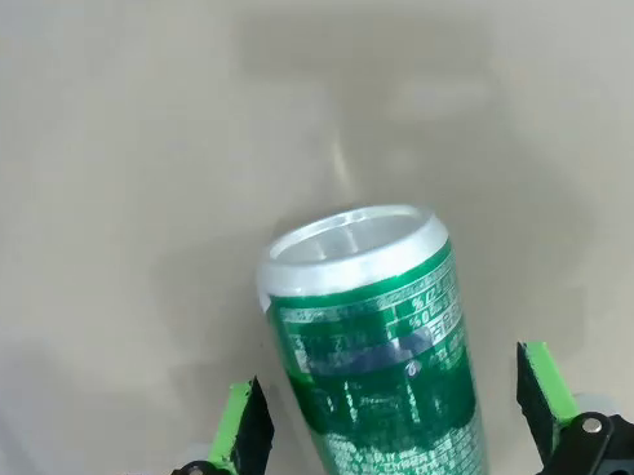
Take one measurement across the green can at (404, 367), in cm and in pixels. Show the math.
Physical size ≈ 4.8 cm
Endpoints: (291, 386), (469, 357)
Size in the image = √((469 - 291)² + (386 - 357)²) = 180 px
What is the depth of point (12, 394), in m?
0.15
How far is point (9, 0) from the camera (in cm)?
11.9
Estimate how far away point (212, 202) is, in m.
0.15
